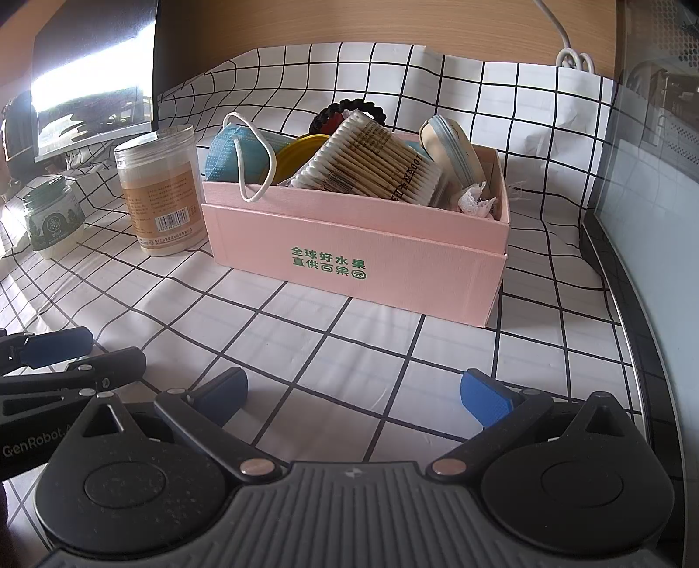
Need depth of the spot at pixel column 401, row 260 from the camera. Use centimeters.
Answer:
18.1 cm
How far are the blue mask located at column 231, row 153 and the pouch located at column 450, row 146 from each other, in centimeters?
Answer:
15.9 cm
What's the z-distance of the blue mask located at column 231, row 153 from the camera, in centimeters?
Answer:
19.8 cm
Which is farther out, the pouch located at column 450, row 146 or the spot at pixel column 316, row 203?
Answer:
the pouch located at column 450, row 146
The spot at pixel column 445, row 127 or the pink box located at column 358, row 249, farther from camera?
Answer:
the spot at pixel column 445, row 127
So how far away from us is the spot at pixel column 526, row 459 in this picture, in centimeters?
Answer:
5.4 cm
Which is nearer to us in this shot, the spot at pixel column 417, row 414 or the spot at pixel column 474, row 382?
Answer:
the spot at pixel column 474, row 382
